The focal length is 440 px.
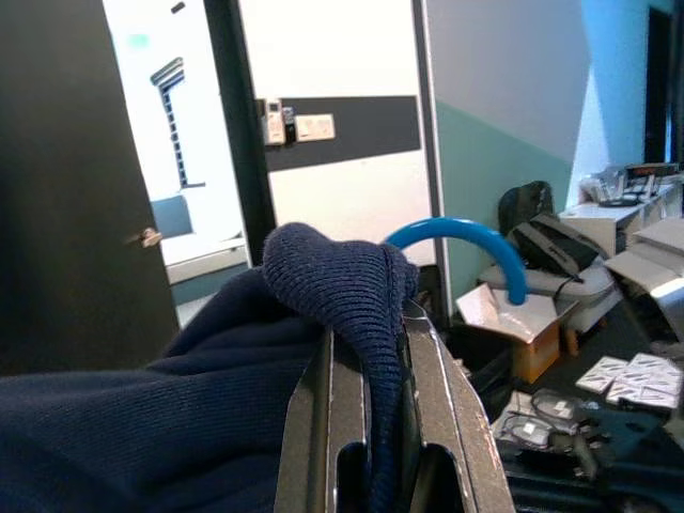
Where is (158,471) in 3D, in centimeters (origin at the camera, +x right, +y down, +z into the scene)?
(-4.5, 5.2, 10.3)

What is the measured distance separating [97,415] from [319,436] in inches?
2.81

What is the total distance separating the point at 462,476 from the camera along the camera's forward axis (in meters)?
0.060

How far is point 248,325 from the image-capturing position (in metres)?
0.119

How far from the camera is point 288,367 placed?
0.346 ft

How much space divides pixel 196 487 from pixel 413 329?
0.064 metres

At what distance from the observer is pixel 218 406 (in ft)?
0.334

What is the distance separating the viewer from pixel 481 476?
6.1cm

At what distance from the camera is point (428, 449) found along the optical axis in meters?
0.064

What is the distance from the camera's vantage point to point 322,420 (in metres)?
0.067

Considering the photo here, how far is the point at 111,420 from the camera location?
10.6cm

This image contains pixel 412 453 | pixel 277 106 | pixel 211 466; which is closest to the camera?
pixel 412 453

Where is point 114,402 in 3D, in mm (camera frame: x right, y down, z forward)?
(-58, 37, 108)

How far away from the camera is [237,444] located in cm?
10.0

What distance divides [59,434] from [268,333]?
0.058m

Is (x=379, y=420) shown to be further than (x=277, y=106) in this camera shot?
No

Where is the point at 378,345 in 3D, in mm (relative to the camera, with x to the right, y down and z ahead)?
(6, 16, 76)

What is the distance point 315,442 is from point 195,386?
0.171 feet

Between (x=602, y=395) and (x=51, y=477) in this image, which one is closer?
(x=51, y=477)

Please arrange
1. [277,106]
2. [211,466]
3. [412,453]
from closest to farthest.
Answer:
1. [412,453]
2. [211,466]
3. [277,106]

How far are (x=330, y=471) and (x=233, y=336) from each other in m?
0.063

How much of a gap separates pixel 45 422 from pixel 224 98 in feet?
3.836

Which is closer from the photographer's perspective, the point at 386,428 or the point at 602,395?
the point at 386,428
